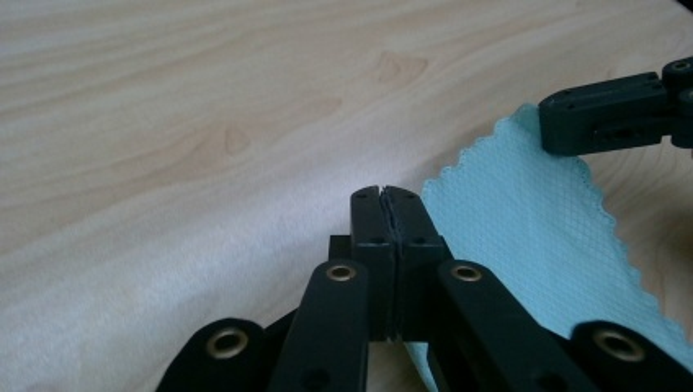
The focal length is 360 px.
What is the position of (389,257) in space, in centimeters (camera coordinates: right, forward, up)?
(1.0, 8.1, -1.4)

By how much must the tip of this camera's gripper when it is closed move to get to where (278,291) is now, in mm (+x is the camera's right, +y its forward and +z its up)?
(-35, 20, -28)

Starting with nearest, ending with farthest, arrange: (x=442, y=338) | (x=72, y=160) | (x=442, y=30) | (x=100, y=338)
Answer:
(x=442, y=338)
(x=100, y=338)
(x=72, y=160)
(x=442, y=30)

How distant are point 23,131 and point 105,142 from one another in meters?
0.030

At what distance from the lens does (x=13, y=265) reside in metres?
0.120

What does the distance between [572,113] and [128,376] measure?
7.16 inches

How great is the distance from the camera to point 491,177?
15.9 cm

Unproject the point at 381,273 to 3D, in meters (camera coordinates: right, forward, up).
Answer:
(0.008, 0.081, -0.018)

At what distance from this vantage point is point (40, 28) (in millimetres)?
168

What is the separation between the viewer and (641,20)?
0.977ft

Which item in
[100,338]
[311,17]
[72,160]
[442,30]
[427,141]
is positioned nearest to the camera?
[100,338]

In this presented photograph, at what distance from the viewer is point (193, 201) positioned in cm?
14.3

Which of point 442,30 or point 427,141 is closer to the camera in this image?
point 427,141

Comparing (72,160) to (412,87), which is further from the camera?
(412,87)

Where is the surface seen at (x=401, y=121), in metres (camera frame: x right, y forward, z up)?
(0.029, 0.187, 0.039)

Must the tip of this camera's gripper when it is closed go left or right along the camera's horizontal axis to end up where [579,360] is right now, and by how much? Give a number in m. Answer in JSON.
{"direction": "right", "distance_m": 0.026}

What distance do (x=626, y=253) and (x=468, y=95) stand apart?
4.55 inches

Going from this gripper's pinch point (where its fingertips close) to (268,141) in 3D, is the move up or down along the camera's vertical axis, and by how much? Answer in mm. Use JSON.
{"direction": "up", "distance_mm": 33}

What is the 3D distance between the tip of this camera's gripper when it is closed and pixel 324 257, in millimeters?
38

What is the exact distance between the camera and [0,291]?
0.115 m

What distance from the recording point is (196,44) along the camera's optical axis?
0.602 ft

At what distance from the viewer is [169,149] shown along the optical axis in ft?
0.499

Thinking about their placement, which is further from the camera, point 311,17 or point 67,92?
point 311,17

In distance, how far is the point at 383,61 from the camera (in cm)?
20.7

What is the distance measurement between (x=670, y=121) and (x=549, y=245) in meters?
0.063

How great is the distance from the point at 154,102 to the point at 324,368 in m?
0.156

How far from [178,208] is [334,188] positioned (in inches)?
2.53
